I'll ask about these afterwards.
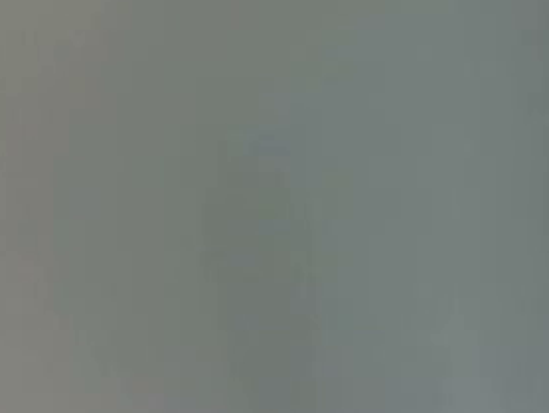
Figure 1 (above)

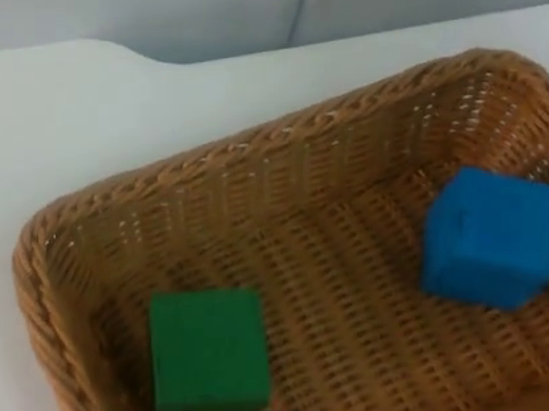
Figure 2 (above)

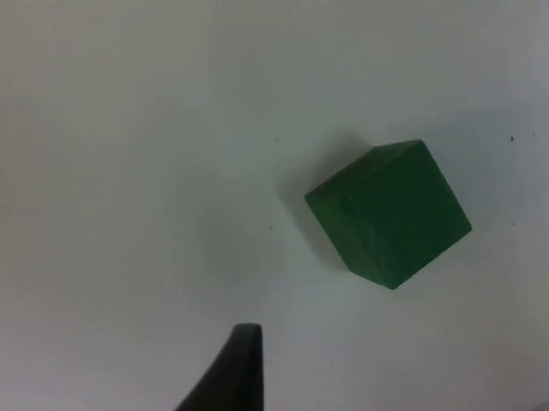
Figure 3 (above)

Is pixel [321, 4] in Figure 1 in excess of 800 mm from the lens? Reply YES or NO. NO
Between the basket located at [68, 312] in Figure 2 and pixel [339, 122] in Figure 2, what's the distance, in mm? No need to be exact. 162
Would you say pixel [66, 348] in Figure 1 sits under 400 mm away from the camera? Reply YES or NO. YES
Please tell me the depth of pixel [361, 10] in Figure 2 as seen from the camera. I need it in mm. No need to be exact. 547
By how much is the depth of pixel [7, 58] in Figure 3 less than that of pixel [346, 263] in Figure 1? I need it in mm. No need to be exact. 98
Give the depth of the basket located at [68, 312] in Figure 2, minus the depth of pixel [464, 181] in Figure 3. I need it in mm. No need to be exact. 57
